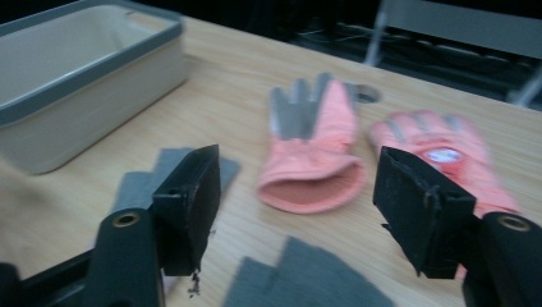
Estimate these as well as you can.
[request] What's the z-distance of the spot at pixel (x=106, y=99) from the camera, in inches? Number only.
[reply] 12.5
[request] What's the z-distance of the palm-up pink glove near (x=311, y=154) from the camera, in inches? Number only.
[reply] 10.1
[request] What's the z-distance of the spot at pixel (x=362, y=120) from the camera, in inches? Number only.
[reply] 14.5
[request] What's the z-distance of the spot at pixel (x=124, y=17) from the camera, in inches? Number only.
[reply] 17.4
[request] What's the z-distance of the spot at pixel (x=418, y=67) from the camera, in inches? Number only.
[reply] 64.1
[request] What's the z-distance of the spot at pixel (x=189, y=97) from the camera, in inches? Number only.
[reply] 15.7
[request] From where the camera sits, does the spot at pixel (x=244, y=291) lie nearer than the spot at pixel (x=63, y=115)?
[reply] Yes
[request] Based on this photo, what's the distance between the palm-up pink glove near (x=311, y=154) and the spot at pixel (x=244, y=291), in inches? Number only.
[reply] 5.0
